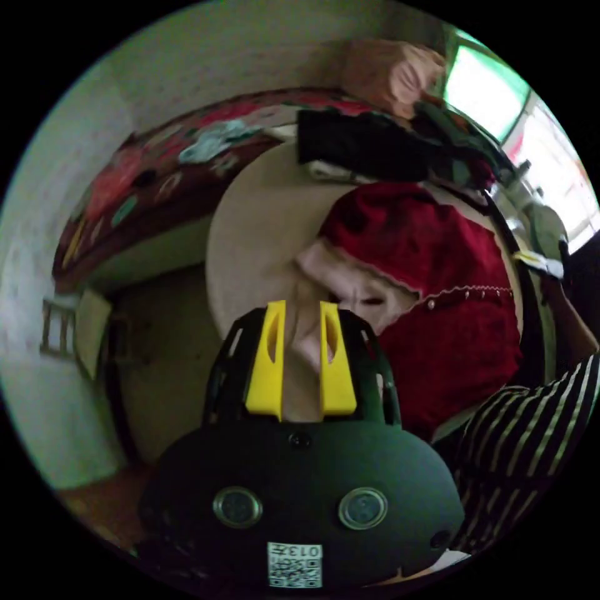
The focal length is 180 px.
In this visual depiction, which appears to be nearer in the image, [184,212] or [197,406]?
[184,212]

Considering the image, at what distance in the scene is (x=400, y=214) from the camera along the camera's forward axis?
341mm

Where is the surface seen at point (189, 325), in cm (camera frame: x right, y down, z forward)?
(-82.5, 15.7, 112.8)

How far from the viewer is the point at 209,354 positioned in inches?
42.49

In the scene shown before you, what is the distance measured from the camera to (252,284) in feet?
1.11

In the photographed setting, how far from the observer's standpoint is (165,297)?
117.9 cm

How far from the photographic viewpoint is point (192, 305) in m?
1.16

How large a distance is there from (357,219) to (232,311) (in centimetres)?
31.3

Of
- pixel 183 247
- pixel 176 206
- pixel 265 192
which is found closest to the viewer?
pixel 265 192

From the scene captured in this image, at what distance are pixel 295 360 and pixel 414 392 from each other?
23.0 cm

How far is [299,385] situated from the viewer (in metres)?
0.28

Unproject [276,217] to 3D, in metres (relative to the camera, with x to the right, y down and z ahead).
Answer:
(-0.061, -0.203, 0.381)

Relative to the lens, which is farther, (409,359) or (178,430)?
(178,430)

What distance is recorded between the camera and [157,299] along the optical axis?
118.1 cm

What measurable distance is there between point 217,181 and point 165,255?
0.61 meters

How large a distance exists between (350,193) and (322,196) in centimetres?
9.3

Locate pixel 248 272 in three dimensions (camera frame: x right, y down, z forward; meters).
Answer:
(-0.110, -0.066, 0.345)

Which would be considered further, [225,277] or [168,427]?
[168,427]

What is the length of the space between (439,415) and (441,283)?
0.918ft

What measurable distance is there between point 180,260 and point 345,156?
1088 millimetres

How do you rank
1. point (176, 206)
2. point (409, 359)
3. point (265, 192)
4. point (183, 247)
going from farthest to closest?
point (183, 247), point (176, 206), point (265, 192), point (409, 359)

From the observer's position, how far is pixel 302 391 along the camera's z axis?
0.28 meters

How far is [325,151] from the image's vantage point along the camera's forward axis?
35.2 cm
